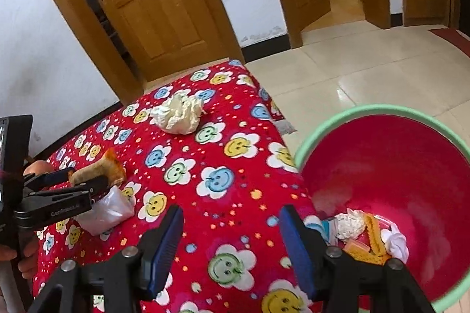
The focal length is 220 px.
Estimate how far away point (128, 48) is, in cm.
158.6
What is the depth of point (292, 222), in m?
0.10
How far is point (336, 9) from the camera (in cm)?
176.5
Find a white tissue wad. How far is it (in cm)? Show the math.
Pixel: (178, 114)
Edge pixels: (176, 134), (178, 95)
Size in the image = √((178 − 176)² + (134 − 95)²) = 39 px
Real size ≈ 4.8 cm
Distance = focal length × real size ÷ size in the image = 220 × 4.8 ÷ 39 = 27.1 cm
